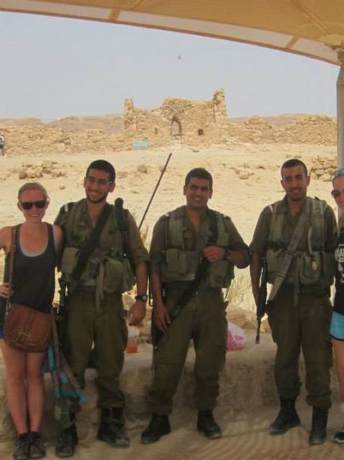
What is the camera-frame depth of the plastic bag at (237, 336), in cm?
474.4
